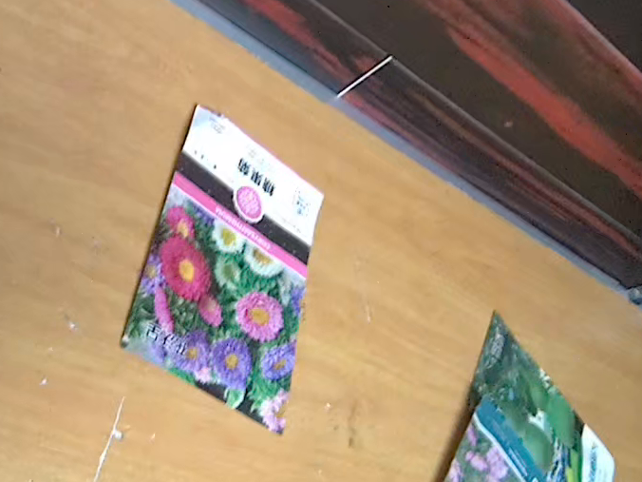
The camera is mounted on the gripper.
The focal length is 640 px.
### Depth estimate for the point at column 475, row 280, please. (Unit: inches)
roughly 23.3 in

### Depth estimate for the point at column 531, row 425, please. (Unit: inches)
roughly 22.0 in

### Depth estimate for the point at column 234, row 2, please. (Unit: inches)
roughly 19.1 in

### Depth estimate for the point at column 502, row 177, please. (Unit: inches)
roughly 26.7 in

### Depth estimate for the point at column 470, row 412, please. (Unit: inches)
roughly 20.4 in

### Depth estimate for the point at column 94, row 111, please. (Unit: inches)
roughly 14.0 in

